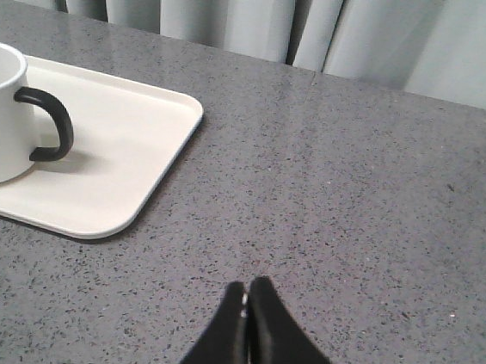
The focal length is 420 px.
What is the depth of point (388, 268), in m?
0.335
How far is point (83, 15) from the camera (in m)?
0.639
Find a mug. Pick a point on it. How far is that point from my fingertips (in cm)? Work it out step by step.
Where the fingertips would meet: pixel (256, 312), depth ≈ 11.7 cm
Mug: pixel (6, 138), depth ≈ 32.6 cm
Ahead = object depth − fingertip depth = 32.6 − 11.7 = 20.9 cm
Right of the fingertips ≈ -18.6 cm
Down from the fingertips ≈ -7.6 cm
Total distance = √(ahead² + right² + down²) = √(20.9² + (-18.6)² + (-7.6)²) = 29.0 cm
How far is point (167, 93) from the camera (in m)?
0.469
